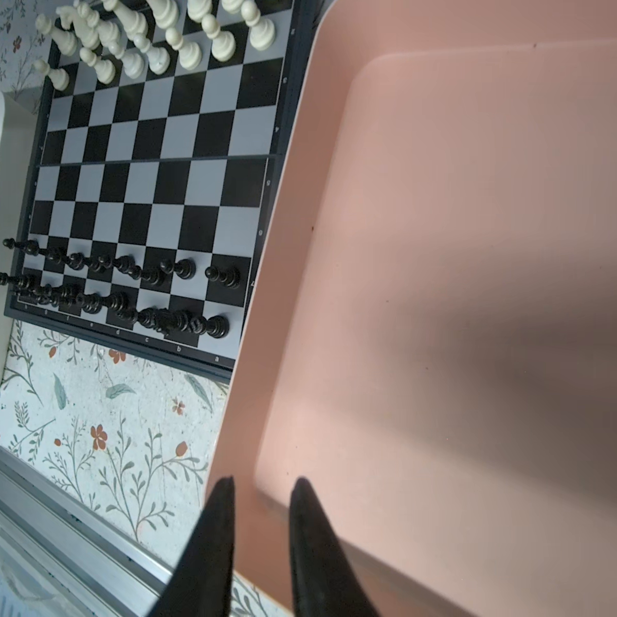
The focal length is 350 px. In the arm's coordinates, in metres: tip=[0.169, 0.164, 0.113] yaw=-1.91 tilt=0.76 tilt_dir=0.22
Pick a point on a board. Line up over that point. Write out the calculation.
Board: pixel (159, 161)
Where the gripper would land: (345, 429)
Error right in the image ≈ -0.114 m
Error up in the image ≈ 0.158 m
Image right, in the arm's axes = (cos(yaw), sin(yaw)) = (cos(-1.91), sin(-1.91)) = (-0.333, -0.943)
Image up, in the arm's axes = (-sin(yaw), cos(yaw)) = (0.943, -0.333)
Move = error right × image right + error up × image up = -0.114 × (-0.333, -0.943) + 0.158 × (0.943, -0.333) = (0.187, 0.055) m
Goal = tip + move = (0.169, 0.164) + (0.187, 0.055) = (0.356, 0.219) m
Length of the move = √(0.187² + 0.055²) = 0.195 m
Lined up to begin with (within 0.02 m)? 0.195 ≥ 0.02, so no
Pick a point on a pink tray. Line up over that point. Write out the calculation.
Pink tray: pixel (498, 352)
Where the gripper would land: (345, 429)
Error right in the image ≈ 0.072 m
Error up in the image ≈ 0.037 m
Image right, in the arm's axes = (cos(yaw), sin(yaw)) = (cos(-1.91), sin(-1.91)) = (-0.333, -0.943)
Image up, in the arm's axes = (-sin(yaw), cos(yaw)) = (0.943, -0.333)
Move = error right × image right + error up × image up = 0.072 × (-0.333, -0.943) + 0.037 × (0.943, -0.333) = (0.011, -0.080) m
Goal = tip + move = (0.169, 0.164) + (0.011, -0.080) = (0.180, 0.084) m
Length of the move = √(0.011² + (-0.080)²) = 0.081 m
Lined up to begin with (within 0.02 m)? 0.081 ≥ 0.02, so no
